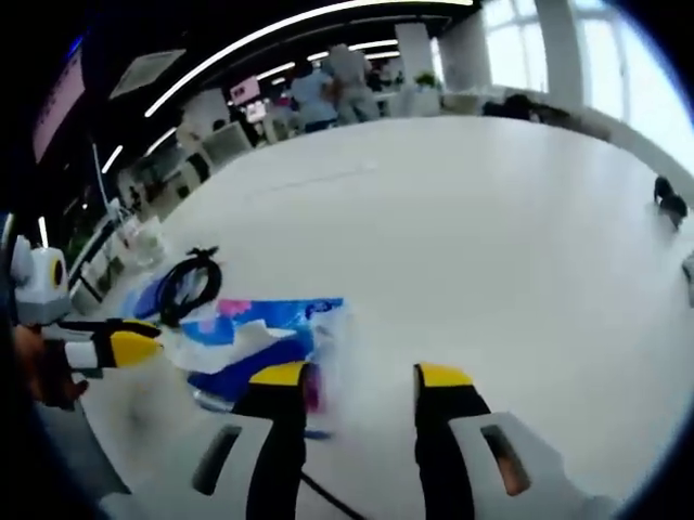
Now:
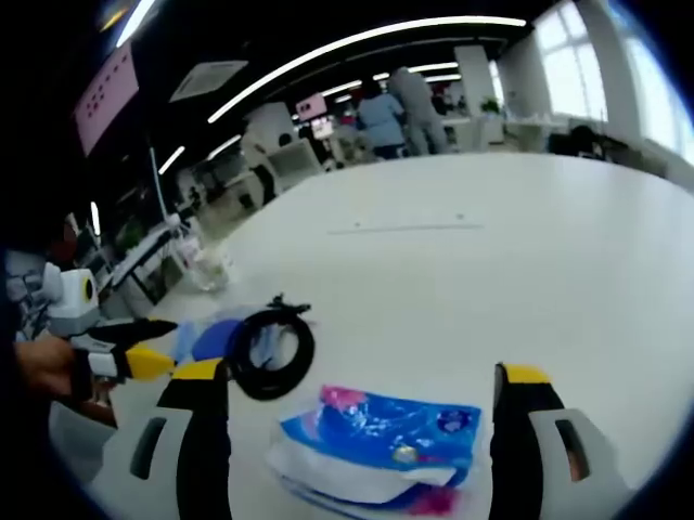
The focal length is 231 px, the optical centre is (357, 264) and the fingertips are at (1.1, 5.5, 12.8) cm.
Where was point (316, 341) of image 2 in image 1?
[224, 275]
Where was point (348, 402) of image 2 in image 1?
[239, 310]
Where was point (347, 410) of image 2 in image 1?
[237, 315]
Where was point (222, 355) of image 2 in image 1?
[154, 306]
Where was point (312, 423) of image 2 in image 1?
[209, 327]
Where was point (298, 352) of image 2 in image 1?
[207, 285]
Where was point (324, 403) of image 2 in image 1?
[220, 313]
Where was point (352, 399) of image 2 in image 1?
[242, 306]
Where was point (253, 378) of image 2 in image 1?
[174, 314]
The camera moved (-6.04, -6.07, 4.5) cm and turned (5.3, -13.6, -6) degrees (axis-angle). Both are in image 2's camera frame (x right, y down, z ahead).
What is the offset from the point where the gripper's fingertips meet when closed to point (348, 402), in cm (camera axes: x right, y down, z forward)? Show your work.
Same point in image 1: (239, 310)
Lens distortion: too large to triangulate
Estimated depth ≈ 16.3 cm
Right of the camera ≈ -0.7 cm
Down from the camera ≈ 11.2 cm
From the fingertips = (right, down, depth) - fingertips = (-0.7, 11.2, 16.3) - (1.1, 5.5, 12.8) = (-1.8, 5.7, 3.5) cm
Between the fingers? no
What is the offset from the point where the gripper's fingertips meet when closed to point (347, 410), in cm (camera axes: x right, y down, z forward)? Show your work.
Same point in image 1: (237, 315)
Lens distortion: too large to triangulate
Estimated depth ≈ 15.6 cm
Right of the camera ≈ -0.8 cm
Down from the camera ≈ 11.5 cm
From the fingertips = (right, down, depth) - fingertips = (-0.8, 11.5, 15.6) - (1.1, 5.5, 12.8) = (-1.9, 6.0, 2.8) cm
Between the fingers? no
